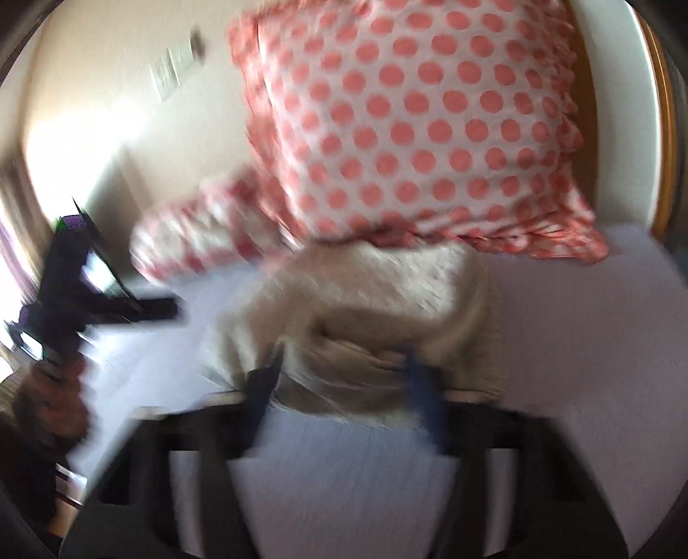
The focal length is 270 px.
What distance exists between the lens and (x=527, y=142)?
0.229 metres

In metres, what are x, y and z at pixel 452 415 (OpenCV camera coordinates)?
(0.036, 0.043, 0.072)

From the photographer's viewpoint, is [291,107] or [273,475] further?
[291,107]

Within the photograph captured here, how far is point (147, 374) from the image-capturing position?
30.3cm

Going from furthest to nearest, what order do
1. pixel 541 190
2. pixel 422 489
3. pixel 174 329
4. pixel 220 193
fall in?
pixel 220 193, pixel 174 329, pixel 541 190, pixel 422 489

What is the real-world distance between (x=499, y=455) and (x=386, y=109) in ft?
1.155

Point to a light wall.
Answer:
(129, 86)

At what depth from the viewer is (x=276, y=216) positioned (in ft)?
1.287

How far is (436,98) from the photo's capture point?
0.769 feet

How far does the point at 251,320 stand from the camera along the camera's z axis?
0.221 m

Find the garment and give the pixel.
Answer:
(366, 310)

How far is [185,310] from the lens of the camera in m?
0.412

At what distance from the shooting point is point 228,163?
50.5 cm

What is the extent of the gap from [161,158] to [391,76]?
2.094 ft

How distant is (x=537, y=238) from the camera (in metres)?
0.284

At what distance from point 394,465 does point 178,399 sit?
25.6 cm

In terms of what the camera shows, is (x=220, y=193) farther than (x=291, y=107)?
Yes

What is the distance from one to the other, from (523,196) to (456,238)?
114 millimetres

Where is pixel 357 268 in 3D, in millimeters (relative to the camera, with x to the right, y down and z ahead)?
(16, -12, 287)
